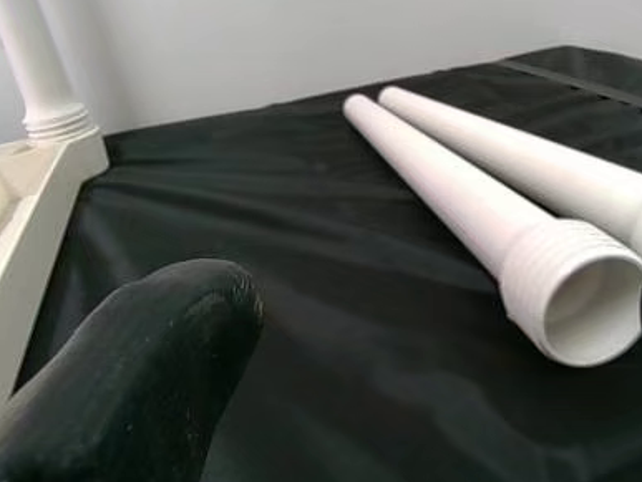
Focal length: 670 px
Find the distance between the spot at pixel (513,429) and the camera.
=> 8.6 inches
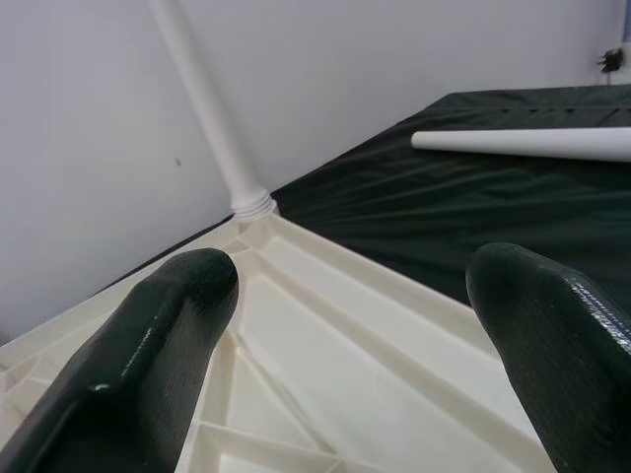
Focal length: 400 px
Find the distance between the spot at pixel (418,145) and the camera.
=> 22.5 inches
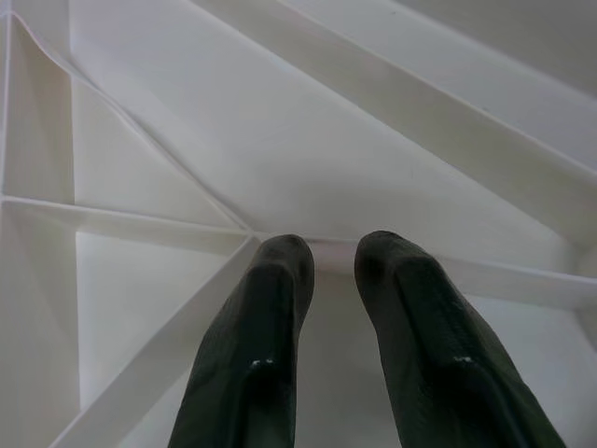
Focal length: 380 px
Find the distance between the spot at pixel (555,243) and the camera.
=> 4.9 inches
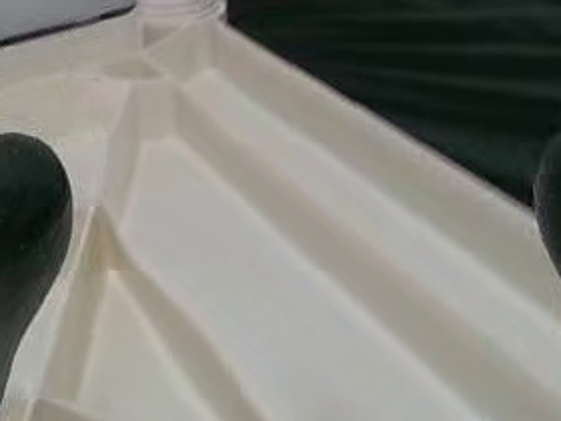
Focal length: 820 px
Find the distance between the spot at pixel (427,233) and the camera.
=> 11.8 inches
